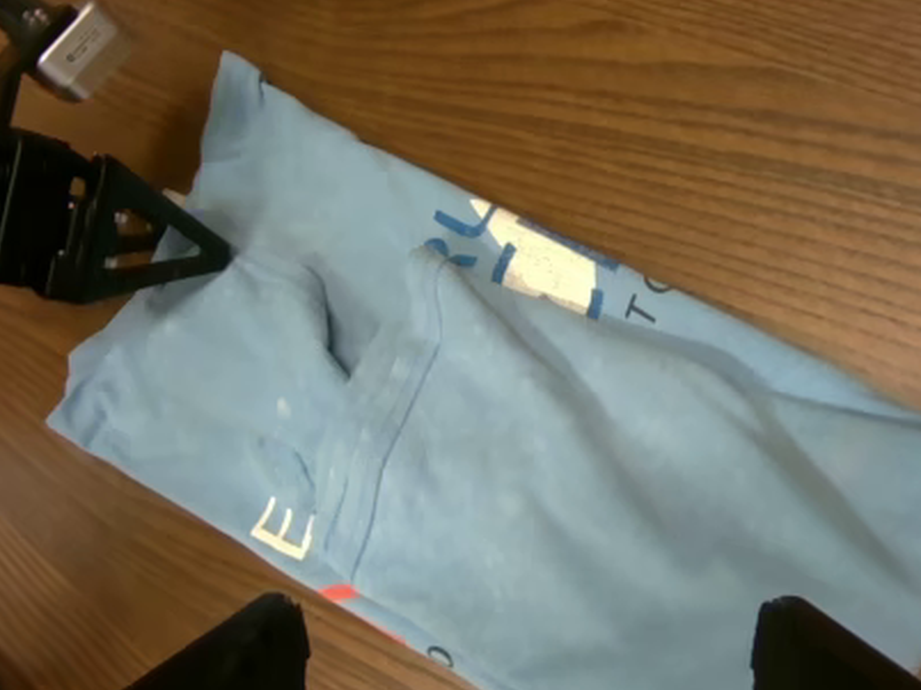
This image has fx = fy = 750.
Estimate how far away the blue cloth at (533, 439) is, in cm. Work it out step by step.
Physical size ~ 20.0 cm
Endpoints: (425, 652), (622, 266)
Apparent size = sqrt((622 - 425)**2 + (652 - 266)**2) = 433 px
Distance = focal length * physical size / apparent size = 750 * 20.0 / 433 = 34.6 cm
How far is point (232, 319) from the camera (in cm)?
38.9
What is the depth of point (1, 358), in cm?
48.3
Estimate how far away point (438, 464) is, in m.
0.339
